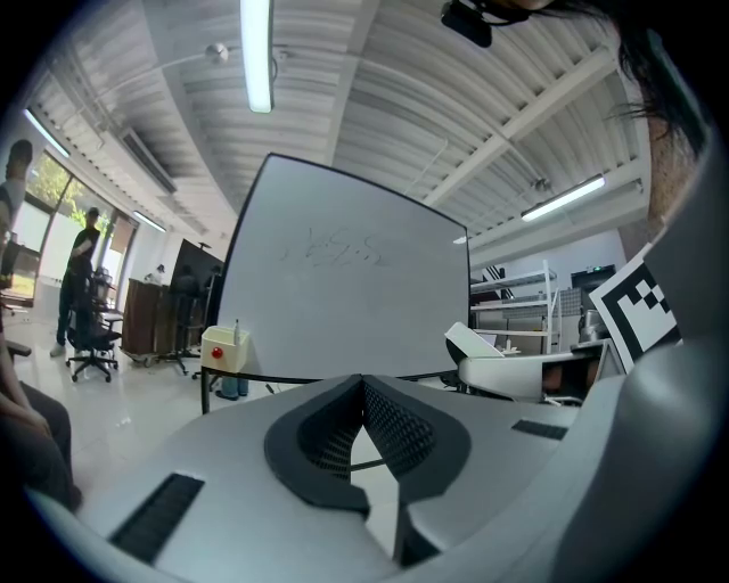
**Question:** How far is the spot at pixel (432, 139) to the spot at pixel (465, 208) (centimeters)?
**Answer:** Estimated: 159.4 centimeters.

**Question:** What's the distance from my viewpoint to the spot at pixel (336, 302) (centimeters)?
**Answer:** The spot at pixel (336, 302) sits about 62.9 centimeters away.

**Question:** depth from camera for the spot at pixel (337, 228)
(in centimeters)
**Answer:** Around 67.2 centimeters.

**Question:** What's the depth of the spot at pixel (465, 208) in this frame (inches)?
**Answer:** It's roughly 103.0 inches from the lens.

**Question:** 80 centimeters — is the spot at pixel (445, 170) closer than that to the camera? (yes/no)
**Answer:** No

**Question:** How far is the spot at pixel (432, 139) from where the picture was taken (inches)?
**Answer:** Roughly 57.0 inches.

